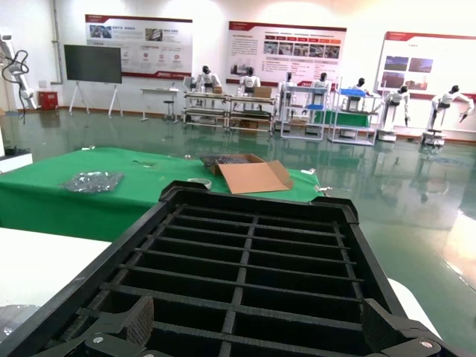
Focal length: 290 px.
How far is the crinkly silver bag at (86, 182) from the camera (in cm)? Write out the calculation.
Real size ≈ 16.0 cm
Endpoints: (64, 182), (119, 182)
Apparent size = 119 - 64 = 55 px
Depth = focal length * real size / apparent size = 290 * 16.0 / 55 = 84.4 cm
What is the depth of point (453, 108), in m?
5.916
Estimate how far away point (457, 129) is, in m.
6.056
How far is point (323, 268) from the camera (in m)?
0.397
